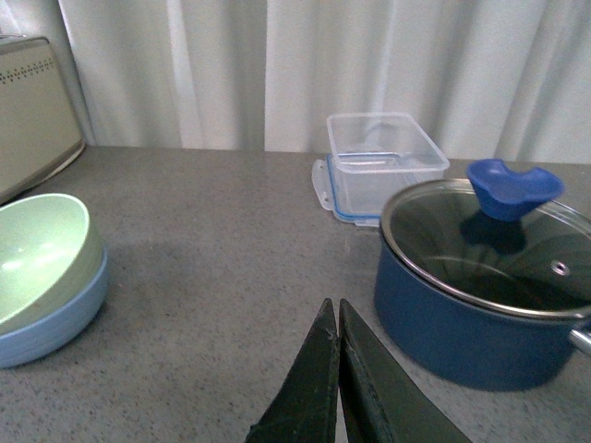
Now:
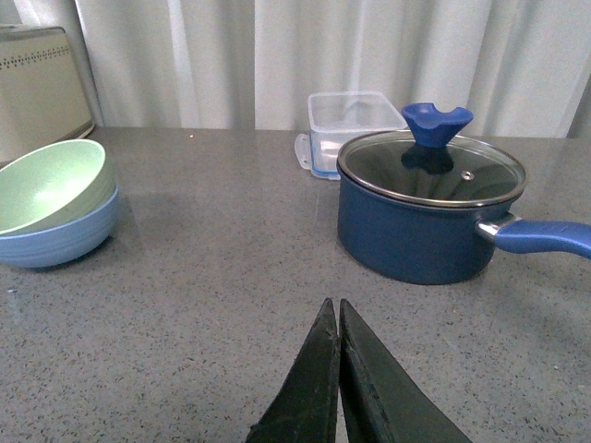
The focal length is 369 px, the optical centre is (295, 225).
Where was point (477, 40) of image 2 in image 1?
[521, 57]
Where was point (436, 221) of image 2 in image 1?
[520, 332]
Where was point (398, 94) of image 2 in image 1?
[426, 113]
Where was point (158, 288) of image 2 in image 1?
[157, 396]
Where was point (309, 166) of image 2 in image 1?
[331, 206]
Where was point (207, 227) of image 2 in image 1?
[215, 295]
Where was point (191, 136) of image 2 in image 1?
[193, 159]
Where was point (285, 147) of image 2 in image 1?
[301, 176]
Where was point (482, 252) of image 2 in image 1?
[567, 357]
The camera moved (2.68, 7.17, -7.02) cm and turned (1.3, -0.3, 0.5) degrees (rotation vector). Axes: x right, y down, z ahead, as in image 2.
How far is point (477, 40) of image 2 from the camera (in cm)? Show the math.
Same point in image 1: (521, 57)
Lens distortion: small
Without the rotation = (521, 57) rotated by (-1.3, 0.3, -0.5) degrees = (520, 65)
Disparity in x = 520 − 477 = 43 px
Pixels from centre = 520 − 295 = 225 px
Depth = (focal length × move right − pixels from centre × move ahead) ÷ disparity = (369 × 2.68 − 225 × (-7.02)) ÷ 43 = (988.92 − (-1579.5)) ÷ 43 = 2568.42 ÷ 43 = 59.7 cm
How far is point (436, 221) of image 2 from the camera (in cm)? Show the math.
Same point in image 1: (520, 332)
Lens distortion: small
Without the rotation = (520, 332) rotated by (-1.3, 0.3, -0.5) degrees = (525, 339)
Disparity in y = 339 − 221 = 118 px
Pixels from centre = 339 − 225 = 114 px
Depth = (focal length × move down − pixels from centre × move ahead) ÷ disparity = (369 × 7.17 − 114 × (-7.02)) ÷ 118 = (2645.73 − (-800.28)) ÷ 118 = 3446.01 ÷ 118 = 29.2 cm
